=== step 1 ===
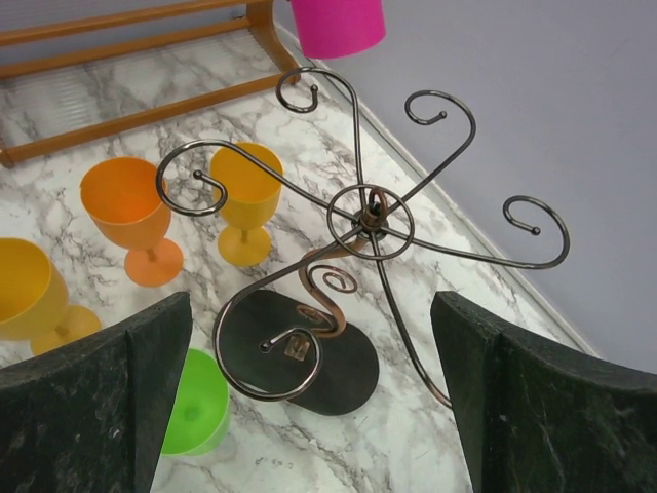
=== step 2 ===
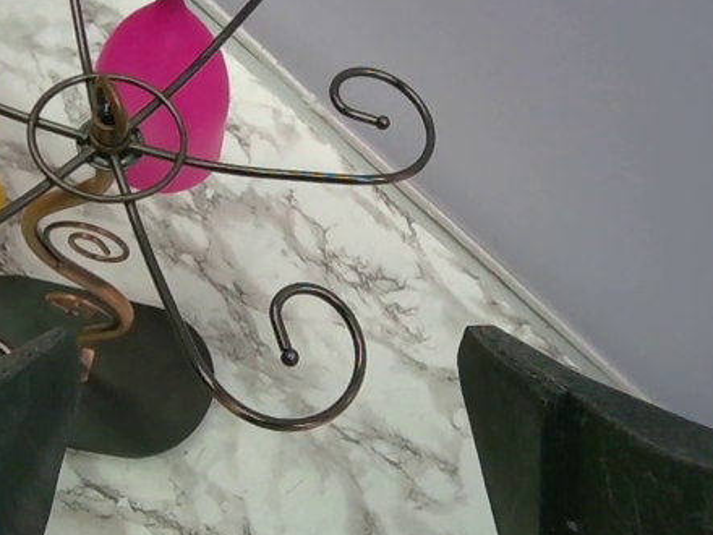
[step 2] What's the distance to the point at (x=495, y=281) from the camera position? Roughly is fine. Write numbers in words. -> Sixty-nine centimetres
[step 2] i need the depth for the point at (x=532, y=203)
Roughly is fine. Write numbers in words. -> Sixty-four centimetres
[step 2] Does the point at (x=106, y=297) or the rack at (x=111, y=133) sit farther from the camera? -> The point at (x=106, y=297)
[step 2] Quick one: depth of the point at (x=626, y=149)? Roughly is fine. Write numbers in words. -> Fifty-five centimetres
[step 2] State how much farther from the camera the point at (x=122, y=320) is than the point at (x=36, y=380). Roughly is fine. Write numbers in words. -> Twenty-five centimetres
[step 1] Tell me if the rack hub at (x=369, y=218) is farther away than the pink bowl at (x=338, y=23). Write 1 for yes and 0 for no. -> 0
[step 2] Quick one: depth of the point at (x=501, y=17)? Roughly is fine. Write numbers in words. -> Fifty-three centimetres
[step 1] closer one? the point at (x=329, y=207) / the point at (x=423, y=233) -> The point at (x=329, y=207)
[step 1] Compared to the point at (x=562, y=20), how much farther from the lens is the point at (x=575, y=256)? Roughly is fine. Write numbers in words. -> Twelve centimetres
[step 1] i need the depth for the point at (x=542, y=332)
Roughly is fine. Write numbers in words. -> Sixty-two centimetres
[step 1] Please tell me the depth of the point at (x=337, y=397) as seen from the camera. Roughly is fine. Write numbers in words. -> Forty-nine centimetres
